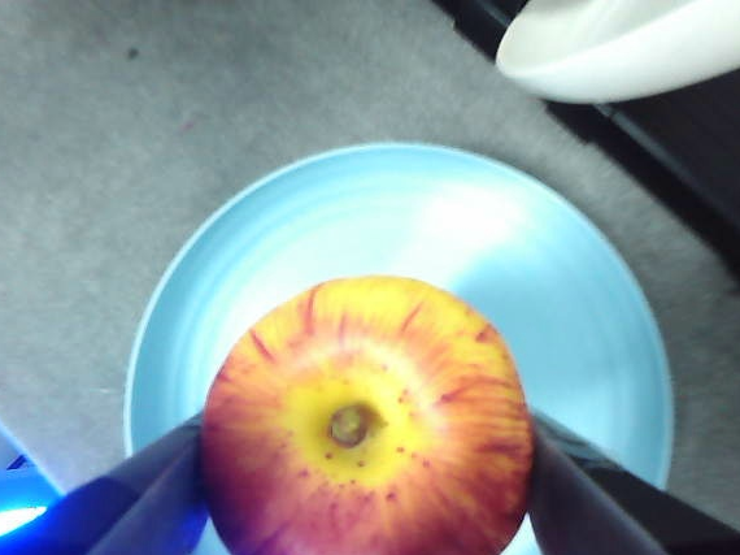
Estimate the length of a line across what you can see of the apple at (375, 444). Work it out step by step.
True size ≈ 6.4 cm
Edges: (205, 454), (531, 435)
Apparent size = √((531 - 205)² + (454 - 435)²) = 327 px
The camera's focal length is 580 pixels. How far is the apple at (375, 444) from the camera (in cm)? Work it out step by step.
Depth = focal length · true size / apparent size = 580 · 6.4 / 327 = 11.4 cm
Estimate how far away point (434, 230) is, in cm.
24.3
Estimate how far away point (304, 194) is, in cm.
23.7
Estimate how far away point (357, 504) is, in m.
0.105
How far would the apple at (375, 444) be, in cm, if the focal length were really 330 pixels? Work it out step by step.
Depth = focal length · true size / apparent size = 330 · 6.4 / 327 = 6.5 cm
